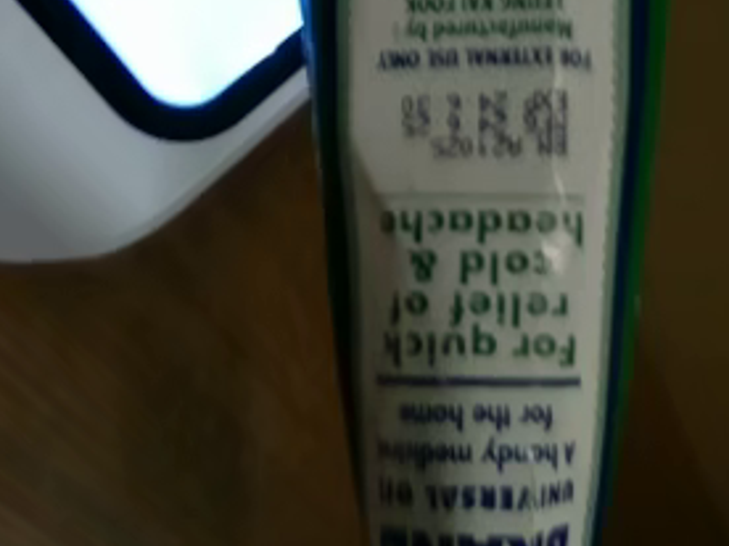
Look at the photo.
### What depth does the camera see the surface at (209, 523) at? Report lengths in mm.
I'd say 256 mm.

### which is nearer, the surface at (1, 367) or the surface at (276, 180)
The surface at (1, 367), it seems.

### Is the surface at (307, 542) in front of the surface at (209, 25), as seen from the camera? Yes or no?
no

### Tell me the distance between the camera and the surface at (151, 156). Report lengths in mm.
Estimated at 158 mm.

### Can you tell how far the surface at (249, 51) is from the camera? Report lengths in mm.
Close to 162 mm.

